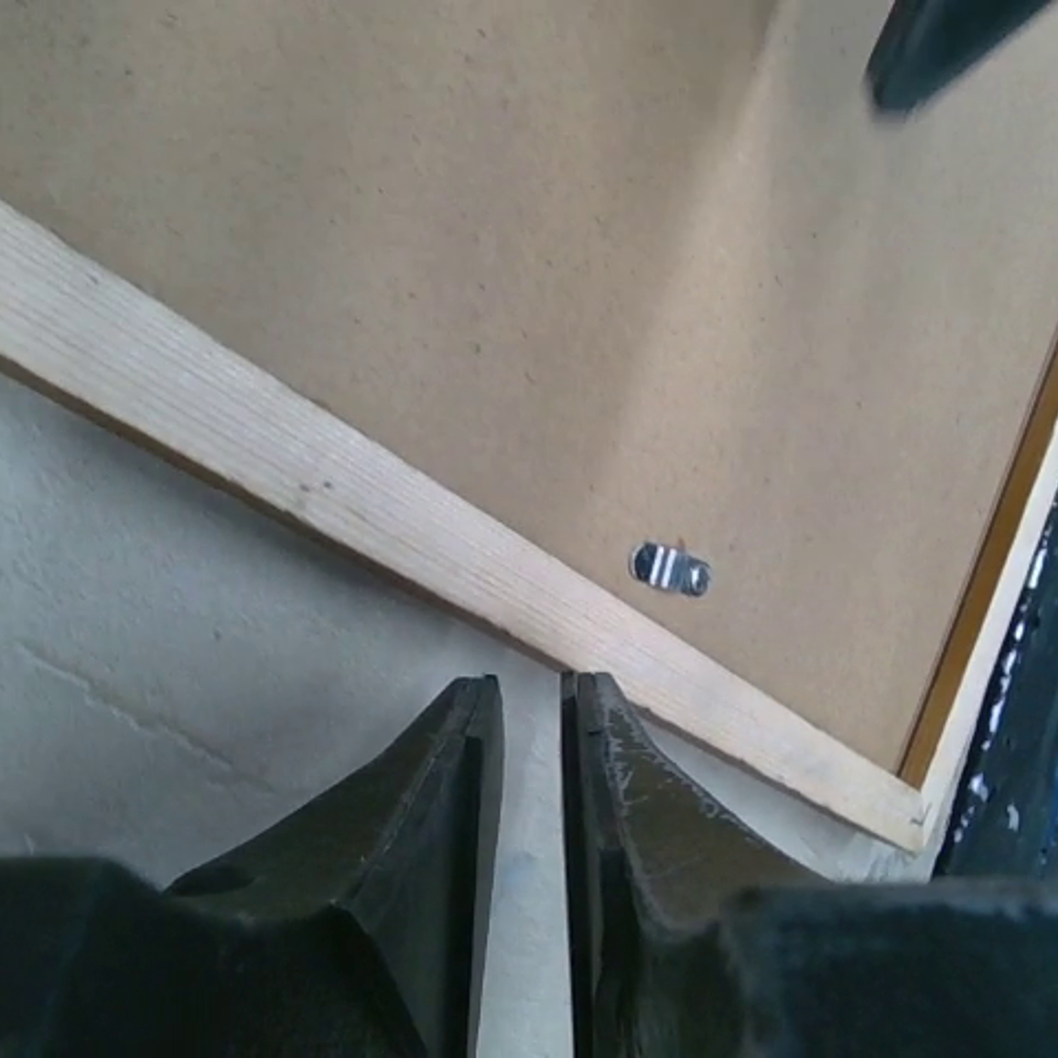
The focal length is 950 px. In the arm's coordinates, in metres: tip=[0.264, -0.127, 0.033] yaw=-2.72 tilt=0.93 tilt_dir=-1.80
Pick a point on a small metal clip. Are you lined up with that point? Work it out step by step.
Small metal clip: pixel (664, 567)
Going straight down, the gripper lands at: (454, 665)
Offset right in the image: about 0.041 m
Offset up in the image: about 0.014 m
Image right, in the arm's axes = (cos(yaw), sin(yaw)) = (cos(-2.72), sin(-2.72)) = (-0.912, -0.409)
Image up, in the arm's axes = (-sin(yaw), cos(yaw)) = (0.409, -0.912)
Move = offset right * image right + offset up * image up = 0.041 * (-0.912, -0.409) + 0.014 * (0.409, -0.912) = (-0.032, -0.030) m
Goal = tip + move = (0.264, -0.127) + (-0.032, -0.030) = (0.232, -0.157) m
Length of the move = sqrt((-0.032)^2 + (-0.030)^2) = 0.044 m
Lined up (within 0.02 m)? 0.044 >= 0.02, so no
